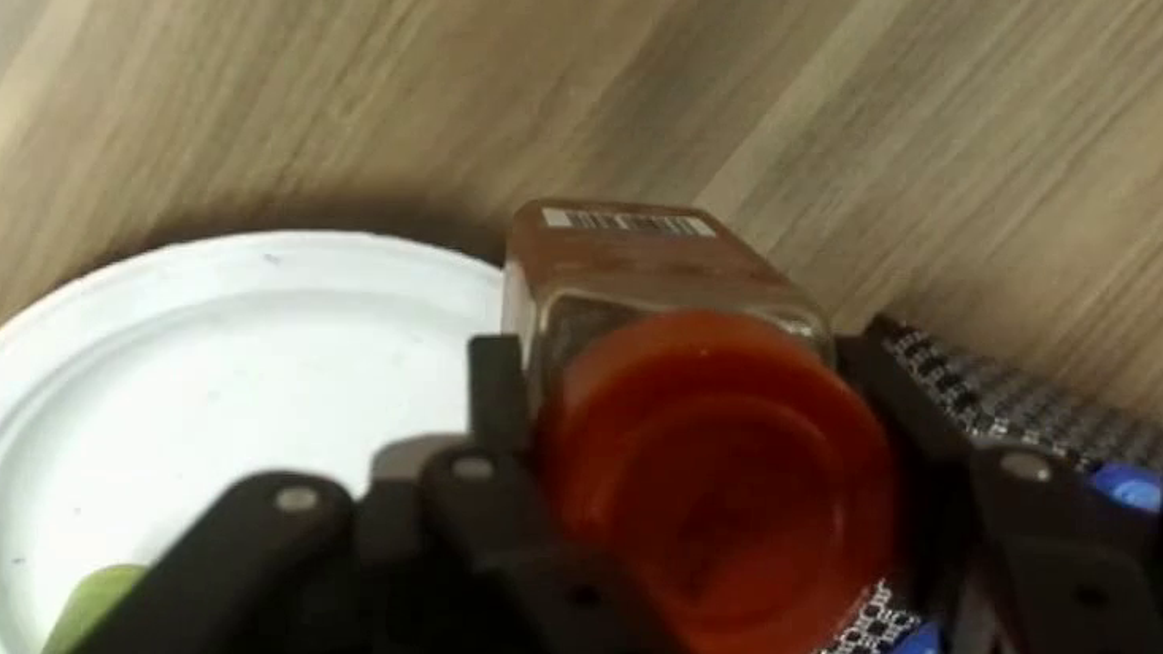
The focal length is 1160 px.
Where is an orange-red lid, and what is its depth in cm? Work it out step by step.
Location: (719, 473)
Edges: (593, 345), (857, 602)
Span in the image = sqrt((857 - 593)**2 + (602 - 345)**2) = 368 px
Real span ~ 4.4 cm
Distance from the camera = focal length * real span / span in the image = 1160 * 4.4 / 368 = 13.9 cm
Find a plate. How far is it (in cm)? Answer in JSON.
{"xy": [246, 354], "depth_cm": 30.8}
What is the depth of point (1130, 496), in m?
0.253
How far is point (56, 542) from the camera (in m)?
0.326
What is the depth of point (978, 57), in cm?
29.4
